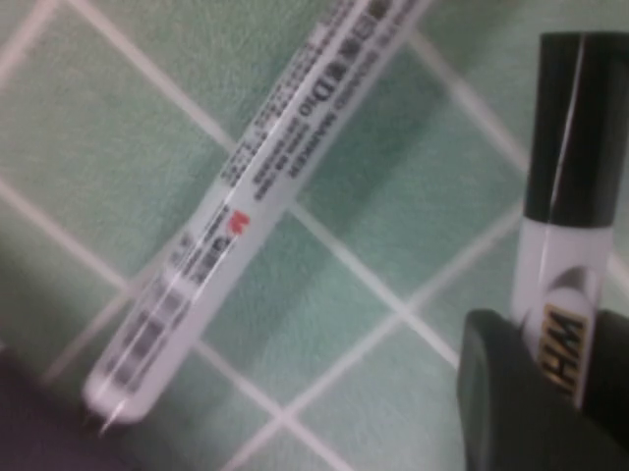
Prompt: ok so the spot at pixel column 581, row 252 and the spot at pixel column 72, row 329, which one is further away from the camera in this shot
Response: the spot at pixel column 72, row 329

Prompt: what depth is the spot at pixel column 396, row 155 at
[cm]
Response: approximately 12.8 cm

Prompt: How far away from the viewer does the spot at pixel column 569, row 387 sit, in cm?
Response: approximately 8.3 cm

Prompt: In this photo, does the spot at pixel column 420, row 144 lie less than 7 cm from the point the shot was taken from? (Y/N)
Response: N

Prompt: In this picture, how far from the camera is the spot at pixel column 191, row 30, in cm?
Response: approximately 11.8 cm

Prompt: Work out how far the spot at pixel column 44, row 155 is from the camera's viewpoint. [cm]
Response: approximately 12.8 cm

